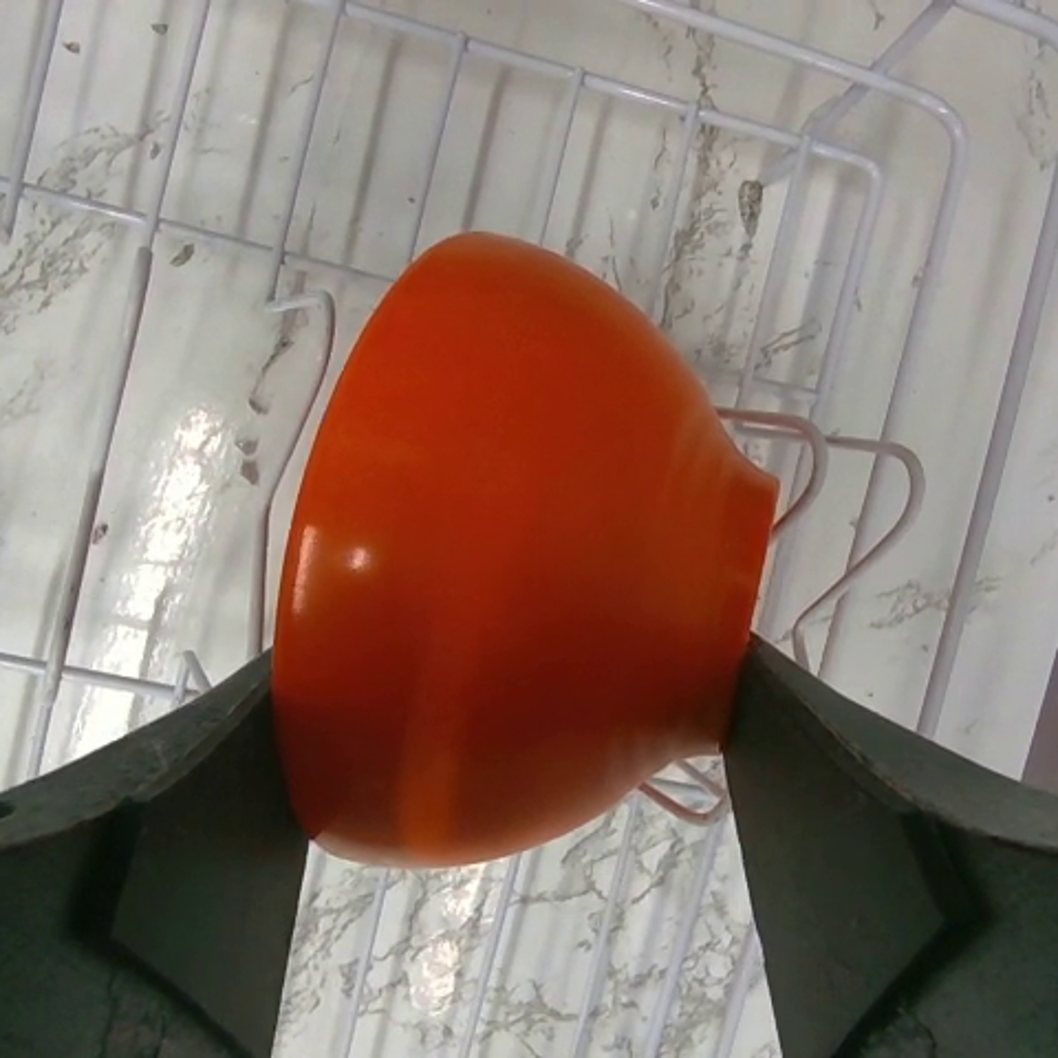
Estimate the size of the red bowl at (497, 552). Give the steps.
Actual size ≈ 8.9 cm
Edges: (457, 864), (588, 272)
Size in pixels = √((588 - 457)² + (864 - 272)²) = 606 px
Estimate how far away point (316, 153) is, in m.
0.230
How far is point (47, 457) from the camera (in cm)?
23.0
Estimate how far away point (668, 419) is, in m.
0.124
